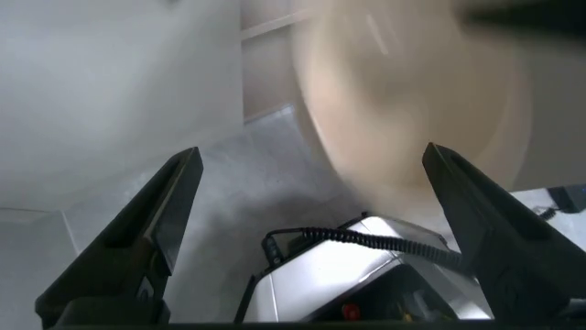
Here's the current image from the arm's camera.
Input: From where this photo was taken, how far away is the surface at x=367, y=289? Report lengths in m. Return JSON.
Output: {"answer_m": 0.505}
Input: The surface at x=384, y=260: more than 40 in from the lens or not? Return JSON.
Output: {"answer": false}
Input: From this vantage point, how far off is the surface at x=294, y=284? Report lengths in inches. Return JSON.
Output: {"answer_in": 18.8}
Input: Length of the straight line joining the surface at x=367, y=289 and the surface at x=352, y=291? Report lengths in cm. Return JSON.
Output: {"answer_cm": 2.7}
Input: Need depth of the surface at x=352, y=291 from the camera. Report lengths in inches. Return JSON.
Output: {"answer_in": 19.6}
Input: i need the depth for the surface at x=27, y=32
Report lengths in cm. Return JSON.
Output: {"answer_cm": 19.5}
